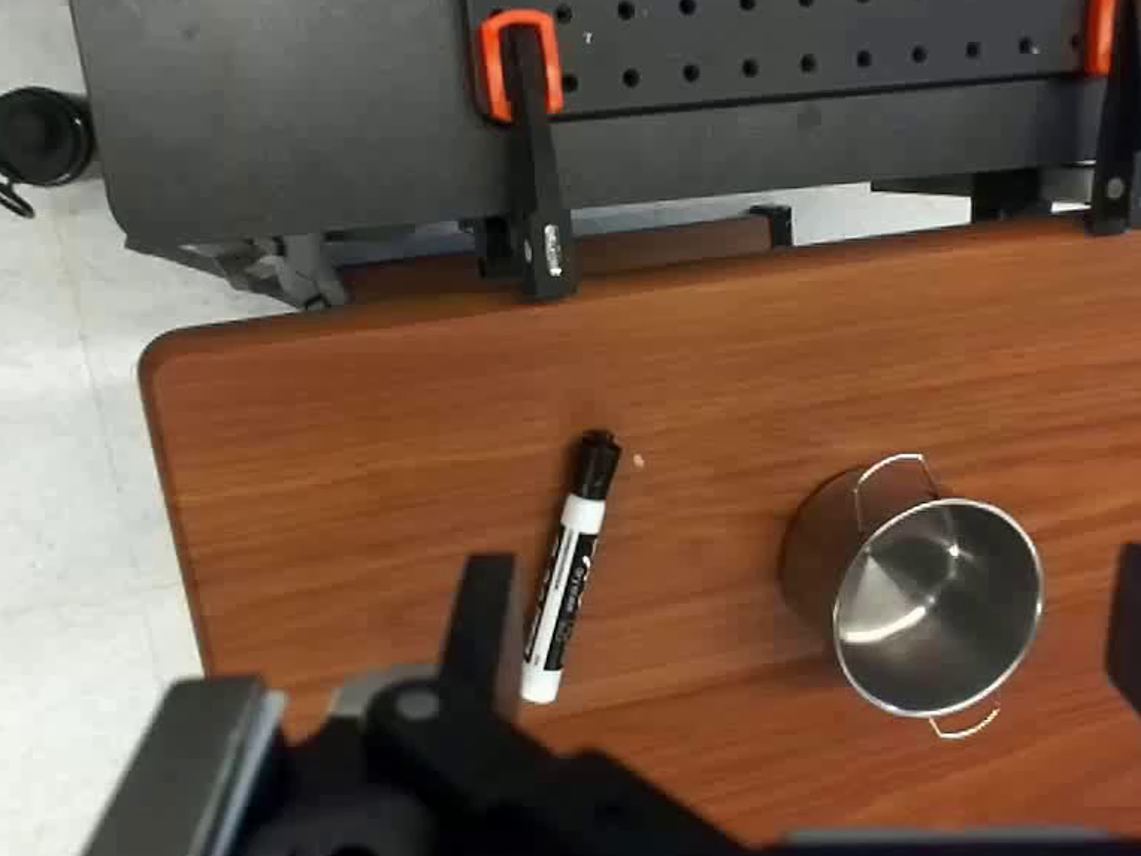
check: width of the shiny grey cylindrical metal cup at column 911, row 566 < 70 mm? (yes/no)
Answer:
no
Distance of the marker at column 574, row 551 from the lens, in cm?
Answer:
Estimated at 47.5 cm.
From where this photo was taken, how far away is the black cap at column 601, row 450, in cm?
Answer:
That's 46.2 cm.
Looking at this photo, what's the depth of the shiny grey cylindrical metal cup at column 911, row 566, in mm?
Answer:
Its depth is about 527 mm.
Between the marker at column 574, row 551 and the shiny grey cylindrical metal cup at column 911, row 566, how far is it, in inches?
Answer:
Roughly 6.6 in in a straight line.
